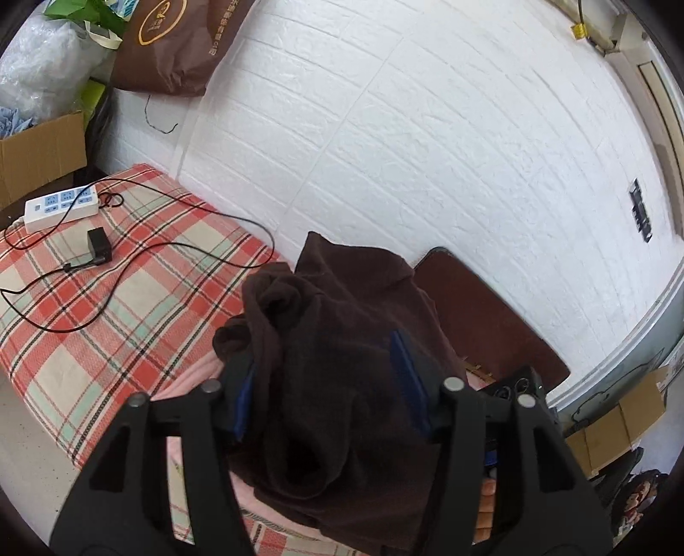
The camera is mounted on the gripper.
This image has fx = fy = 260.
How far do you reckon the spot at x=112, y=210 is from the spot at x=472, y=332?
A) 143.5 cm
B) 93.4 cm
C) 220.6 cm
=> B) 93.4 cm
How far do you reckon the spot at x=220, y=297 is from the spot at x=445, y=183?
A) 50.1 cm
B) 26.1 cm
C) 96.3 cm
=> A) 50.1 cm
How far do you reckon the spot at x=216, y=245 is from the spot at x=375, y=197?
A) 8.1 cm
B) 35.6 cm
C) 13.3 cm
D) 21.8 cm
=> B) 35.6 cm
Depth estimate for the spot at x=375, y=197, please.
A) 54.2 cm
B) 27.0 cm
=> A) 54.2 cm
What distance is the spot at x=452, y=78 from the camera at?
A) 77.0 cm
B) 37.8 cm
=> B) 37.8 cm
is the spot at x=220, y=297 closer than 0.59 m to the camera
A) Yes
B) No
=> A) Yes
